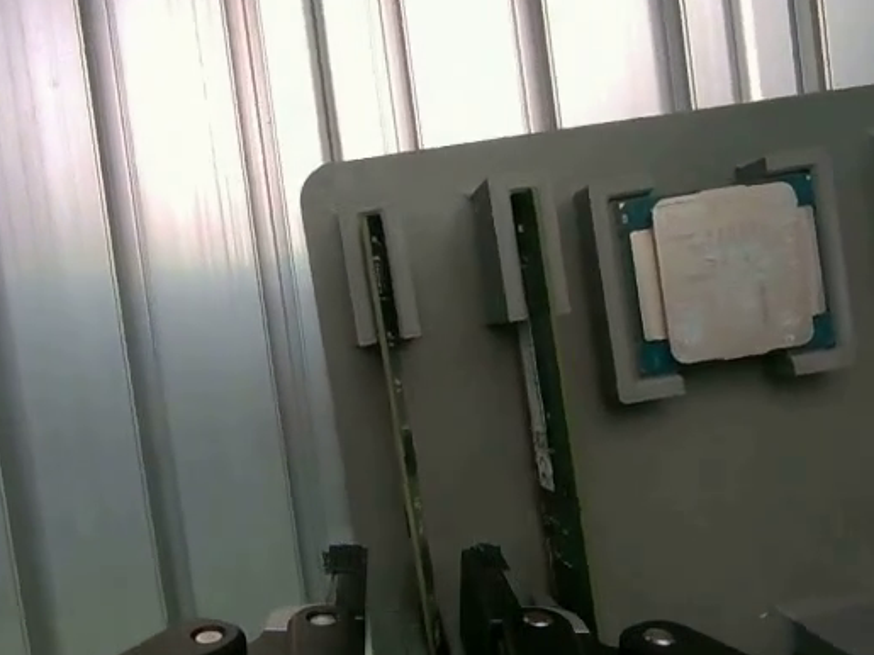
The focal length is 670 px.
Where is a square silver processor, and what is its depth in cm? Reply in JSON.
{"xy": [735, 246], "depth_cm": 16.9}
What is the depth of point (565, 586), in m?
0.172
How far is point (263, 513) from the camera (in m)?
0.189
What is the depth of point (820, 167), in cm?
17.2
